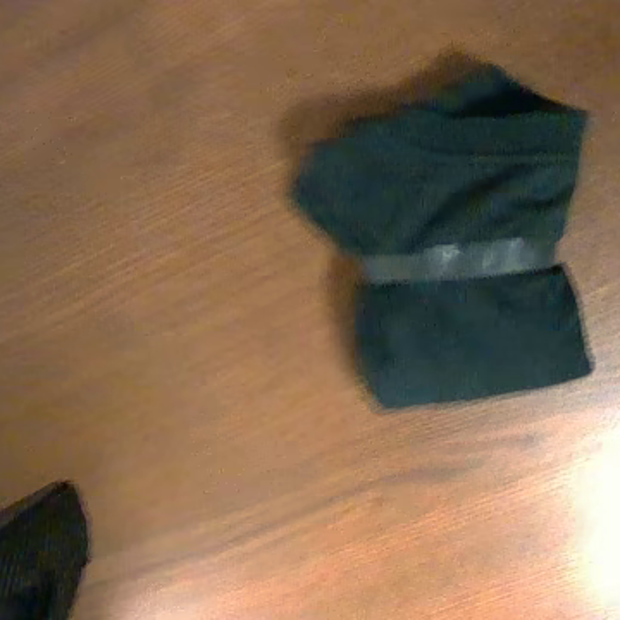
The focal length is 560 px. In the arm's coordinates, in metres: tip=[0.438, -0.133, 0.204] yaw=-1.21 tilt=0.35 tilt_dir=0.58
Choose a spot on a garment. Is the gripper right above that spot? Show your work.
Garment: pixel (448, 173)
Where the gripper would land: (382, 343)
Error right in the image ~ 0.031 m
Error up in the image ~ 0.085 m
Image right, in the arm's axes = (cos(yaw), sin(yaw)) = (cos(-1.21), sin(-1.21)) = (0.353, -0.936)
Image up, in the arm's axes = (-sin(yaw), cos(yaw)) = (0.936, 0.353)
Move = error right * image right + error up * image up = 0.031 * (0.353, -0.936) + 0.085 * (0.936, 0.353) = (0.091, 0.001) m
Target = tip + move = (0.438, -0.133) + (0.091, 0.001) = (0.529, -0.132) m
Distance to move = sqrt(0.091**2 + 0.001**2) = 0.091 m
Lined up (within 0.02 m)? 0.091 >= 0.02, so no
